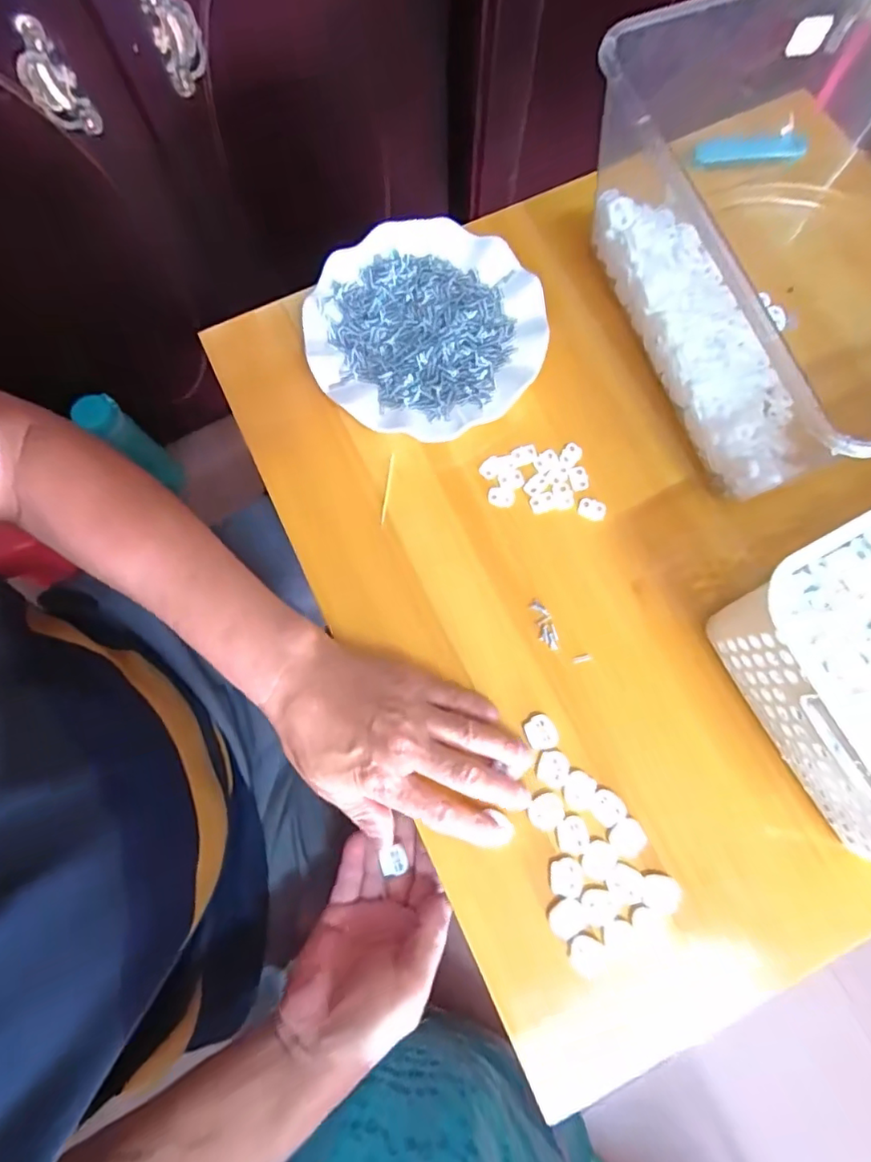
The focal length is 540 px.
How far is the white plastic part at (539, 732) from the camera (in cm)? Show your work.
Edges: (539, 713), (539, 751)
Actual span parallel to the image plane: about 2.6 cm
Span in pixels = 751 - 713 = 38 px
Distance from the camera = focal length * actual span / span in pixels = 540 * 2.6 / 38 = 36.9 cm
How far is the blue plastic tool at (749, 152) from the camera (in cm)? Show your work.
Edges: (691, 154), (807, 145)
Actual span parallel to the image plane: about 10.1 cm
Span in pixels = sqrt((807 - 691)^2 + (154 - 145)^2) = 116 px
Distance from the camera = focal length * actual span / span in pixels = 540 * 10.1 / 116 = 47.0 cm
